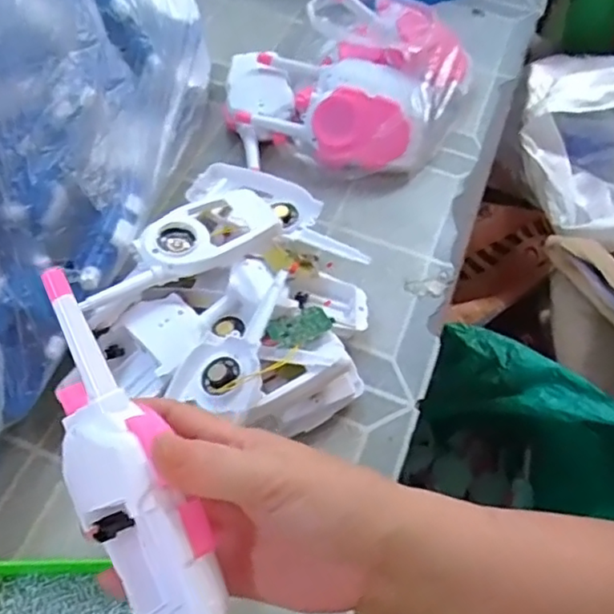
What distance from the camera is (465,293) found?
113.2 centimetres

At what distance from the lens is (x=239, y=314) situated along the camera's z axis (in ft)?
1.460

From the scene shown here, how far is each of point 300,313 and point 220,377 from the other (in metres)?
0.078

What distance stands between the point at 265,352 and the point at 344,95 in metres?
0.265

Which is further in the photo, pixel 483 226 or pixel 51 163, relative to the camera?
pixel 483 226

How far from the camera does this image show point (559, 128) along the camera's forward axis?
102.0 cm

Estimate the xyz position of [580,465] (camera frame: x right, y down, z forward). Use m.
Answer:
(0.409, 0.237, 0.899)

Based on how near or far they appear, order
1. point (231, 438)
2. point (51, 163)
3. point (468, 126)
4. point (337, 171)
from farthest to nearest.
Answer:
point (468, 126)
point (337, 171)
point (51, 163)
point (231, 438)

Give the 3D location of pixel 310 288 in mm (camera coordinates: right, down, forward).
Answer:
(3, -15, 467)

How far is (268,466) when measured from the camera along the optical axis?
0.248 meters

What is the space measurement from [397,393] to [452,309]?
65.6 centimetres

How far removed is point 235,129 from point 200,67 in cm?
7.3

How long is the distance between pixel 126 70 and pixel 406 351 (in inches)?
12.71

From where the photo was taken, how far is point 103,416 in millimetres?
248

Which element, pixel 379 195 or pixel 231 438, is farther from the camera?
pixel 379 195

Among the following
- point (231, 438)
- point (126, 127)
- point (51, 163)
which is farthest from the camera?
point (126, 127)

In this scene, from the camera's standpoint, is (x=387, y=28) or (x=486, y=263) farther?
(x=486, y=263)

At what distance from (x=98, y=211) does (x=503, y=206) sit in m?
0.859

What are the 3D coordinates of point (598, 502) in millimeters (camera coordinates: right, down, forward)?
(438, 296, 905)

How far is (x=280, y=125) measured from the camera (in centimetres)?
55.3

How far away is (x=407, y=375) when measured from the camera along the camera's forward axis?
45.8 centimetres

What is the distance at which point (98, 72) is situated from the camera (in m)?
0.464

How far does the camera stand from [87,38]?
454 mm
